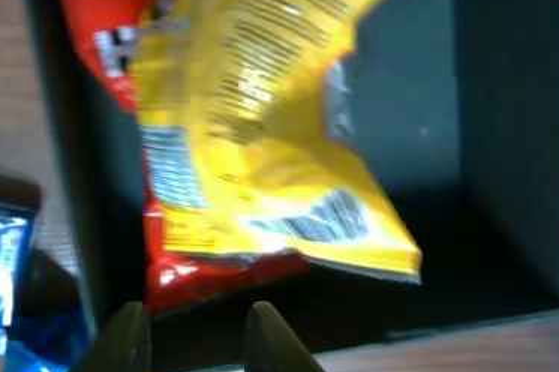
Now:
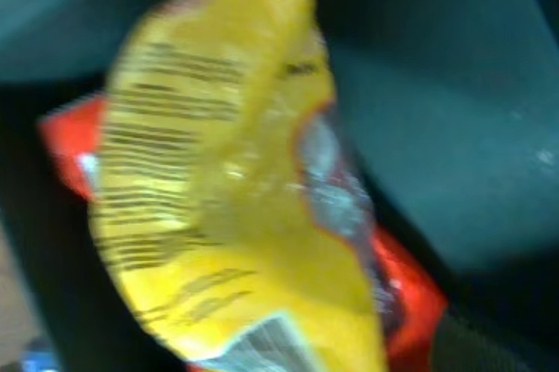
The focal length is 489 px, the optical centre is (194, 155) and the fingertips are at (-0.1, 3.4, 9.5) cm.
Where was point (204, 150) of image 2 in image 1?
[298, 63]
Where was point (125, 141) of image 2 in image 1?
[250, 39]
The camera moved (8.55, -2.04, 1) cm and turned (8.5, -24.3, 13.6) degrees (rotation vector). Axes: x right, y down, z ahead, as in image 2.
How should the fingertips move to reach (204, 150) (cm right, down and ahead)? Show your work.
Same point in image 1: (298, 63)
Lens distortion: small
Corrected for the turn = (298, 63) rotated by (-8.5, 24.3, -13.6) degrees = (523, 73)
Shift in x = 523 - 204 = 319 px
Pixels from centre = 523 - 194 = 329 px
Depth = (focal length × move right - pixels from centre × move ahead) / shift = (489 × 8.55 - 329 × 1) / 319 = (4180.95 - 329) / 319 = 3851.95 / 319 = 12.1 cm
Right of the camera = (x - centre x) × depth / focal length = (204 - 194) × 12.1 / 489 = 0.2 cm
Down from the camera = (y - centre y) × depth / focal length = (150 - 155) × 12.1 / 489 = -0.1 cm
From the fingertips = (right, down, depth) - fingertips = (0.2, -0.1, 12.1) - (-0.1, 3.4, 9.5) = (0.3, -3.5, 2.6) cm
Between the fingers? no
